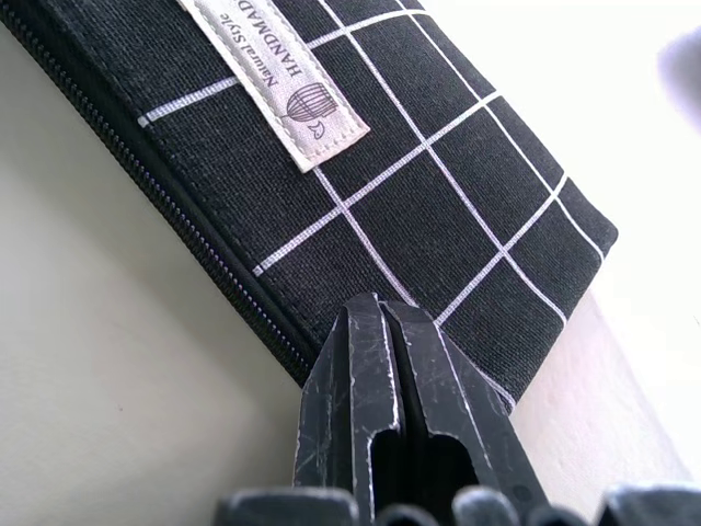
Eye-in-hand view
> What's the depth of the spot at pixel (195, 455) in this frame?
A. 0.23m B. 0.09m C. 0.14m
B.
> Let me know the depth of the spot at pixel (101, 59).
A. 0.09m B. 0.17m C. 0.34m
A.
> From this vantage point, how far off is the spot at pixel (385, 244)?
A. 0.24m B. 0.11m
B.
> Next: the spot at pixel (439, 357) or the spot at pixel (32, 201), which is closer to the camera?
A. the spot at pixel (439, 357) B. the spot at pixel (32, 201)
A.
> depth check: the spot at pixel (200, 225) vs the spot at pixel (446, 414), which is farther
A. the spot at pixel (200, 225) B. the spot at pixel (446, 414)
A.
